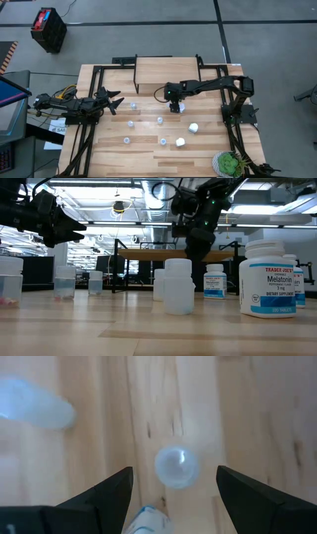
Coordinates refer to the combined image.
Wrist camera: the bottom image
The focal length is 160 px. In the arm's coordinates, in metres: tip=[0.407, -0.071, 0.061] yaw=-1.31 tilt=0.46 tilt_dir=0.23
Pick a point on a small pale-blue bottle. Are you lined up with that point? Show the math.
Small pale-blue bottle: pixel (177, 467)
Spot straight below the gripper: (167, 469)
Gap right in the picture ≈ 0.010 m
Gap up in the picture ≈ 0.002 m
Picture right, in the arm's axes = (cos(yaw), sin(yaw)) = (cos(-1.31), sin(-1.31)) = (0.258, -0.966)
Picture up, in the arm's axes = (-sin(yaw), cos(yaw)) = (0.966, 0.258)
Move = gap right × picture right + gap up × picture up = 0.010 × (0.258, -0.966) + 0.002 × (0.966, 0.258) = (0.005, -0.009) m
New position = tip + move = (0.407, -0.071) + (0.005, -0.009) = (0.412, -0.080) m
Distance to move = √(0.005² + (-0.009)²) = 0.010 m
Lined up (within 0.02 m)? 0.010 < 0.02, so yes
